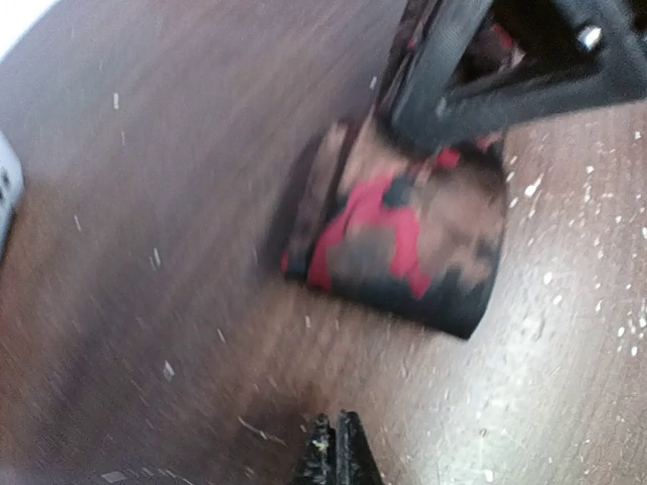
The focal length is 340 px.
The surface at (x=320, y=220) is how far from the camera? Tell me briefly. The range from the camera to the surface at (x=320, y=220) is 3.8 inches.
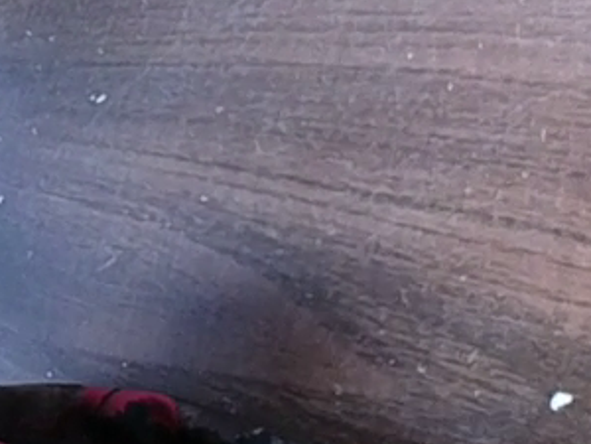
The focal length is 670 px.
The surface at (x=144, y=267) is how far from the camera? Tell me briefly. The range from the camera to the surface at (x=144, y=267) is 5.6 inches.
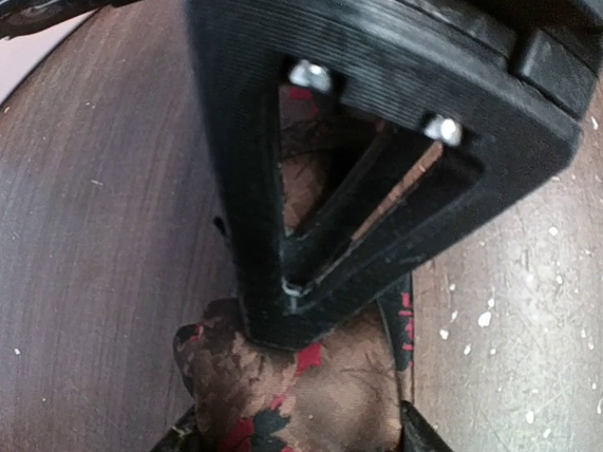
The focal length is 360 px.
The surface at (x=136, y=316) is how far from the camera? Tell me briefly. The range from the camera to the surface at (x=136, y=316) is 5.4 inches.
